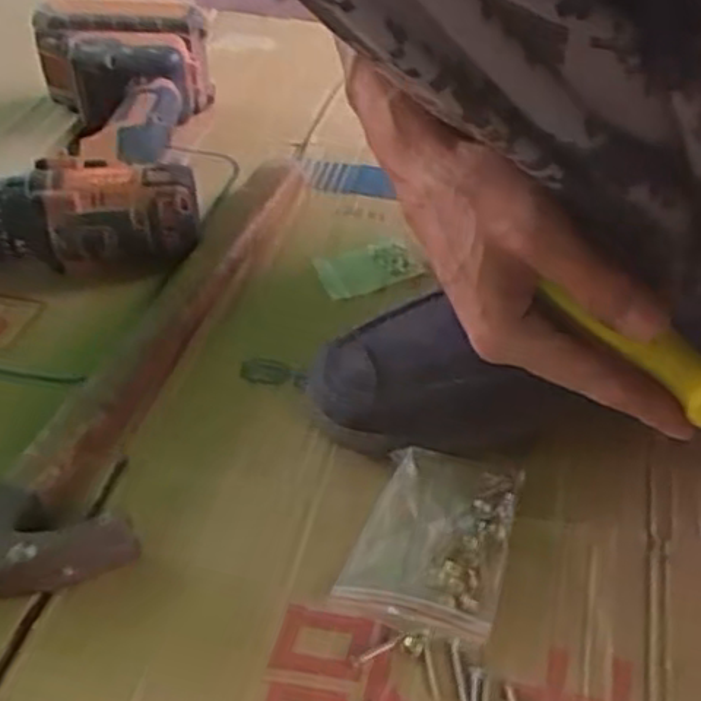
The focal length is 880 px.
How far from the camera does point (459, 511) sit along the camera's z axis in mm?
409

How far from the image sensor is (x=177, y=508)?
42.7cm

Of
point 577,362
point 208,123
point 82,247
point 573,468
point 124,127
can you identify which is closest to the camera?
point 577,362

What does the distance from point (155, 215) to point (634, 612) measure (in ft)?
1.142

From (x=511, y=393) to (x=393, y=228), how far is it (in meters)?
0.171

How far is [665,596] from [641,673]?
40 millimetres

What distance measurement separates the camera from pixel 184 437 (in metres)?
0.468

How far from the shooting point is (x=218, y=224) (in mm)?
587

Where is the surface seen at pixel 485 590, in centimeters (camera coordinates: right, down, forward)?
(5.9, 10.5, 38.0)

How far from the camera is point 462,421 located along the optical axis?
43.5cm

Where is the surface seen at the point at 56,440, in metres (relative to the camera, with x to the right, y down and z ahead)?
(-0.135, 0.042, 0.438)

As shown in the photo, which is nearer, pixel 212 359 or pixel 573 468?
pixel 573 468

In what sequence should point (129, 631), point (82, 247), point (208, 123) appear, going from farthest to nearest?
point (208, 123)
point (82, 247)
point (129, 631)

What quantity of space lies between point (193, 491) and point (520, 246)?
0.207 metres

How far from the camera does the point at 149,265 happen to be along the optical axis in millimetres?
552

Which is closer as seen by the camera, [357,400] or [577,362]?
[577,362]

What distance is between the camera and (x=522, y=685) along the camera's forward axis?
1.149ft

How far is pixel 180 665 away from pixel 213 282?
9.46 inches

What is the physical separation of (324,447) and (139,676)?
0.139 meters

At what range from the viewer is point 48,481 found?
422mm

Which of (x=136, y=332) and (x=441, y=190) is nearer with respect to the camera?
(x=441, y=190)

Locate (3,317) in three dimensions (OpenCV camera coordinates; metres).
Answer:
(-0.195, -0.019, 0.537)

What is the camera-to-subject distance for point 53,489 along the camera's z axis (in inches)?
16.63
